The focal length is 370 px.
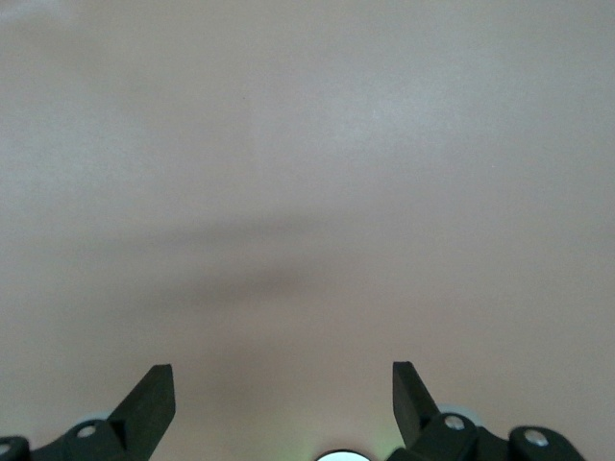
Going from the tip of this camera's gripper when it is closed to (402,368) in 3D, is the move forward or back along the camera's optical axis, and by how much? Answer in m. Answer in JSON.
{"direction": "back", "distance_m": 0.020}

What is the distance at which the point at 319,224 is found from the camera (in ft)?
2.101

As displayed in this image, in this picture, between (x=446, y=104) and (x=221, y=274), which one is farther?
(x=221, y=274)

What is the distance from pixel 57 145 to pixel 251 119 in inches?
13.63

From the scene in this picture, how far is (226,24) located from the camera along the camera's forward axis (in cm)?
59.0

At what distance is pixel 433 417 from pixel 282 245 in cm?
54.6

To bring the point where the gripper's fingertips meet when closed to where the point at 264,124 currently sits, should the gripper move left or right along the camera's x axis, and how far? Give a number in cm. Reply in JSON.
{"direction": "left", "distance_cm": 6.4}

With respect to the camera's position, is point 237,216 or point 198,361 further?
point 198,361

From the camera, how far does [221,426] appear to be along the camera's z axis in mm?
724

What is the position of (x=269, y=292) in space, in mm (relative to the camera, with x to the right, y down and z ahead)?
(-72, 109, 669)

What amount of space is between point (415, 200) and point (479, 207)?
108mm

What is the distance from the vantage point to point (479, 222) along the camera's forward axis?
2.046 ft

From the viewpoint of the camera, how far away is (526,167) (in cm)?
60.3

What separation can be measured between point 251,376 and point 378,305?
0.900ft

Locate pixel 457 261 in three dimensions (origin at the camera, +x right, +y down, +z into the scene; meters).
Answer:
(0.254, 0.051, 0.638)

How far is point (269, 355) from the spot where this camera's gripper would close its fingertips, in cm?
55.8

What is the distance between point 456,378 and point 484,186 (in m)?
0.351

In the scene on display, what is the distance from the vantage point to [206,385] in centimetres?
71.0

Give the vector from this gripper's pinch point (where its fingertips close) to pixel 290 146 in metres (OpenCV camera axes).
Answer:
(-0.021, -0.202, 0.455)

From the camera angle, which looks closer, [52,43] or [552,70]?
[552,70]

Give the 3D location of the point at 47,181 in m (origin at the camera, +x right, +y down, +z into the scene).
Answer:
(-0.466, -0.091, 0.655)

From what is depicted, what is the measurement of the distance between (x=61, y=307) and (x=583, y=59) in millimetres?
992

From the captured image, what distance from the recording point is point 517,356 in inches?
26.08

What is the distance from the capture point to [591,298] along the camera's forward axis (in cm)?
63.5

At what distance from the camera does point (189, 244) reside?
661 millimetres
